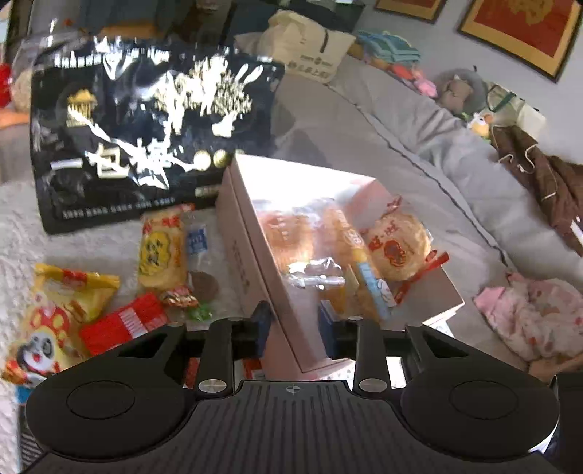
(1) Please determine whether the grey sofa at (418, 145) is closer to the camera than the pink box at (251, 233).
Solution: Nope
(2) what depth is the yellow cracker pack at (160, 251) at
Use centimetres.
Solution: 19.0 cm
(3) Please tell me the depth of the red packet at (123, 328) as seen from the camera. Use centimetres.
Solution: 14.6 cm
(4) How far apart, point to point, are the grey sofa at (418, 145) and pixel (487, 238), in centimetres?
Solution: 57.4 cm
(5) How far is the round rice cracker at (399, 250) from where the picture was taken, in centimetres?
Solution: 27.8 cm
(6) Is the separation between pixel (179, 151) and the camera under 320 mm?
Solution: Yep
